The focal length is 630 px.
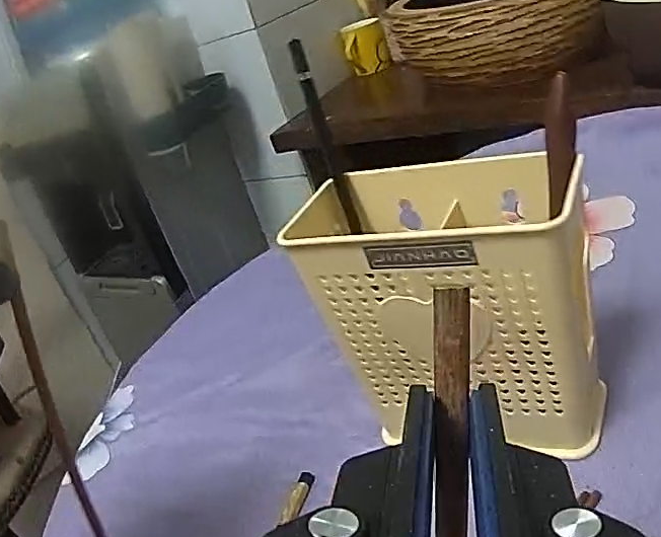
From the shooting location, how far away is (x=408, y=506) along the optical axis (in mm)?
80

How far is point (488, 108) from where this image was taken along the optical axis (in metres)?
0.847

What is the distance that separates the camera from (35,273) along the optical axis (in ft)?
4.018

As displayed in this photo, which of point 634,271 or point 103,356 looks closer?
point 634,271

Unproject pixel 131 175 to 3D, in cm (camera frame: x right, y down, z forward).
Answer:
(-35.0, -15.5, 103.8)

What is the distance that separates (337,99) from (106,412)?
0.789m

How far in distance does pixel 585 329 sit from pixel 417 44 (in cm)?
73.8

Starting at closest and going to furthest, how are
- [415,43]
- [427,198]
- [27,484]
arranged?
[427,198] → [27,484] → [415,43]

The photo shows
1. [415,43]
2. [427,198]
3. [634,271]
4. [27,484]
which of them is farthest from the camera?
[415,43]

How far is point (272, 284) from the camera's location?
60.1 cm

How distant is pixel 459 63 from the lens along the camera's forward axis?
0.882 meters

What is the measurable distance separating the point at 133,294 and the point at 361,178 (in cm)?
95.2

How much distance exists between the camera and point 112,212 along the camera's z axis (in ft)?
3.651

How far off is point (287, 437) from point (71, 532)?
183 mm

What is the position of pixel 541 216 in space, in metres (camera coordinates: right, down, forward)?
(0.107, -0.026, 0.303)

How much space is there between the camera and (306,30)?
116.4cm

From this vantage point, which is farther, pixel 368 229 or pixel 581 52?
pixel 581 52

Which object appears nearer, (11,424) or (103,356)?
(11,424)

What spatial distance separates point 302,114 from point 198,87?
0.200m

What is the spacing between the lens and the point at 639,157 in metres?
0.538

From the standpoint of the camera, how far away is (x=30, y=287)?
1212 mm

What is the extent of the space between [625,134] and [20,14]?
101.3 centimetres

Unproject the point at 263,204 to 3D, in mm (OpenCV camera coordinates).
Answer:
(-141, -132, 1288)
